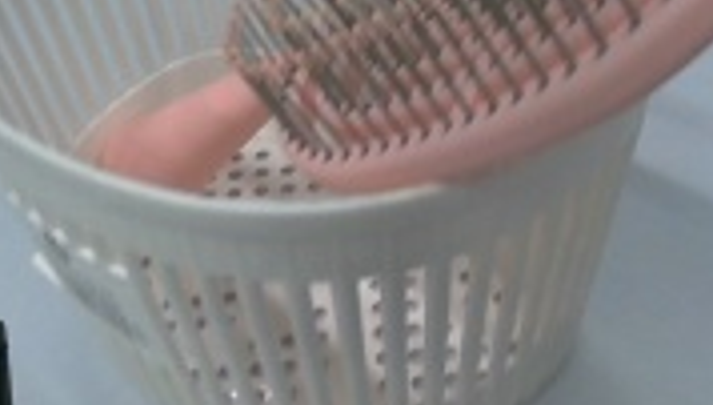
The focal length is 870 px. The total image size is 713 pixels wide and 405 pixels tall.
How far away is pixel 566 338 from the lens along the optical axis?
0.208m

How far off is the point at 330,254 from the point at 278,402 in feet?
0.179

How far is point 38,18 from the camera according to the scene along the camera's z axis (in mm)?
226

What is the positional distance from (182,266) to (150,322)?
28 mm

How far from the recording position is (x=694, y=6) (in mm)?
110

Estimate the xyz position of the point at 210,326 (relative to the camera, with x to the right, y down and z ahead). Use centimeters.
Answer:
(-2.8, 2.4, 16.5)

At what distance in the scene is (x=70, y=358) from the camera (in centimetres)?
23.7

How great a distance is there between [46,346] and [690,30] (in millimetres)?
192

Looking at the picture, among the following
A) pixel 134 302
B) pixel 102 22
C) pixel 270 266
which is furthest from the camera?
pixel 102 22

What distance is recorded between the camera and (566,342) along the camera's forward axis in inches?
8.26

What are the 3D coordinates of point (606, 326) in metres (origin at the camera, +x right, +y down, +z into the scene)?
(0.067, 0.033, 0.230)

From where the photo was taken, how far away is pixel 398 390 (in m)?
0.176

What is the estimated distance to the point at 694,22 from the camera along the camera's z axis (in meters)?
0.111

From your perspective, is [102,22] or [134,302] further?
[102,22]

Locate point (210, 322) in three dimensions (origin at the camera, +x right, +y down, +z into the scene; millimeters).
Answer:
(-28, 23, 163)

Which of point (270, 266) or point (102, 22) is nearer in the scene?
point (270, 266)

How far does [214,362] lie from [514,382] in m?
0.069

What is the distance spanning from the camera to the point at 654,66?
0.114m

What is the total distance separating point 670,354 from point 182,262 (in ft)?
0.446

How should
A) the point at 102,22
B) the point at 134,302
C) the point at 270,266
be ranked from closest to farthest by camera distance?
the point at 270,266 → the point at 134,302 → the point at 102,22

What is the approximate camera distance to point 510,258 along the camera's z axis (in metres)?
0.157

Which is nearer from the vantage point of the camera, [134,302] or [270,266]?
[270,266]

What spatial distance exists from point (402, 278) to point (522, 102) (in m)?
0.038
